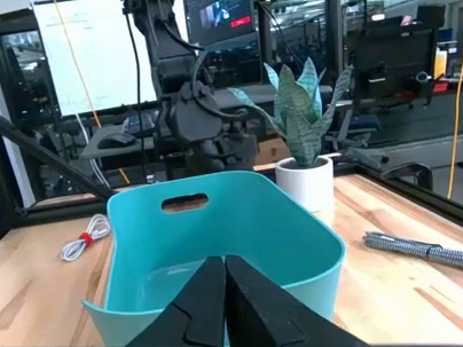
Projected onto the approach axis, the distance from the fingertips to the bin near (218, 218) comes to thirteen inches.
